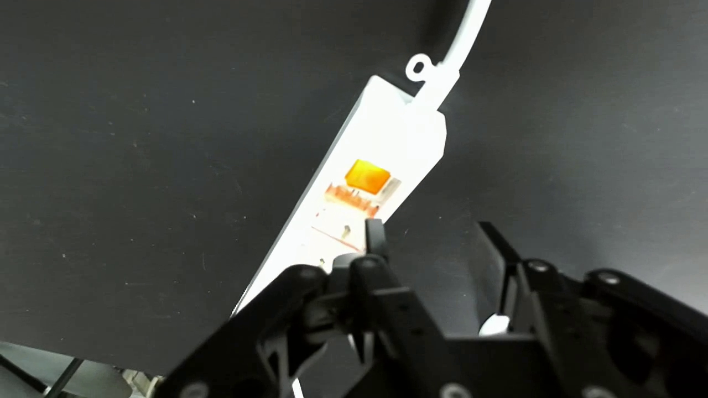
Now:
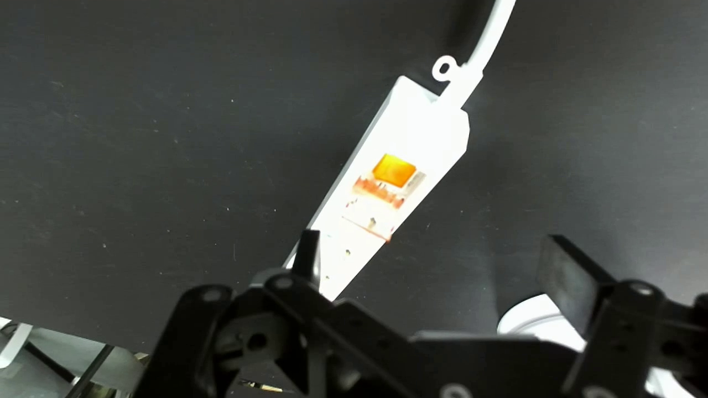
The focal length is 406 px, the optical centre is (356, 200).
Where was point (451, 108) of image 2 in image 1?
[426, 109]
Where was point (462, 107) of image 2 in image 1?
[439, 109]
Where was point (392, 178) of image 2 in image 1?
[365, 185]
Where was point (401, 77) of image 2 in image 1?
[374, 77]
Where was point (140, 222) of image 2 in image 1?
[101, 231]
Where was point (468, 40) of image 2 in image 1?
[444, 37]
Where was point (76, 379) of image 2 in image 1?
[48, 389]
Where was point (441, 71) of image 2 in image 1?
[415, 70]
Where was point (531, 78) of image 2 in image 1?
[510, 78]
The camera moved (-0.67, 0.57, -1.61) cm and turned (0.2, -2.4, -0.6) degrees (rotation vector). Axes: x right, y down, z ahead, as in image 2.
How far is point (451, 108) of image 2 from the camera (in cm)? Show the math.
Same point in image 1: (426, 109)
Lens distortion: small
Without the rotation = (426, 109) rotated by (-0.2, 2.4, 0.6) degrees = (445, 111)
Parallax in x = 445 - 451 = -6 px, too small to triangulate
Depth ~ 22.7 cm
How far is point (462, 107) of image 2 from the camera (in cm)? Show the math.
Same point in image 1: (439, 109)
Lens distortion: small
Without the rotation = (439, 109) rotated by (-0.2, 2.4, 0.6) degrees = (458, 111)
Parallax in x = 458 - 462 = -4 px, too small to triangulate
Depth ~ 24.8 cm
